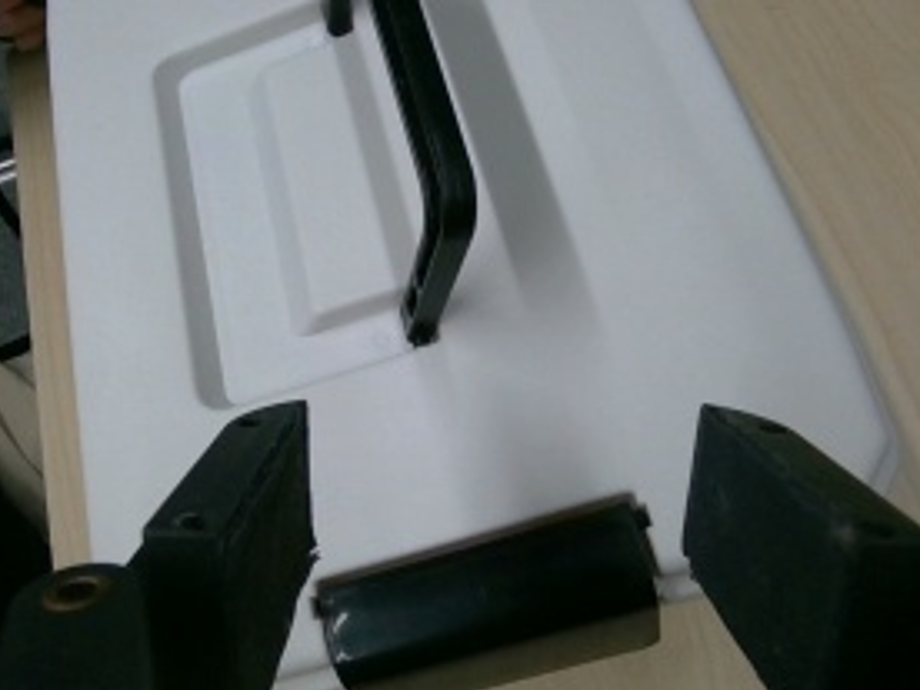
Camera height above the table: 11.7 inches
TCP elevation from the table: 7.4 inches
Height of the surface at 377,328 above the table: 5.6 inches
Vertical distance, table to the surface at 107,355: 5.8 inches
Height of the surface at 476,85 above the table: 5.8 inches
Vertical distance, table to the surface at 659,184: 5.8 inches
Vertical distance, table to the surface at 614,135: 5.8 inches
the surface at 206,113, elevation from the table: 5.6 inches
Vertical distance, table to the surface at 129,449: 5.8 inches
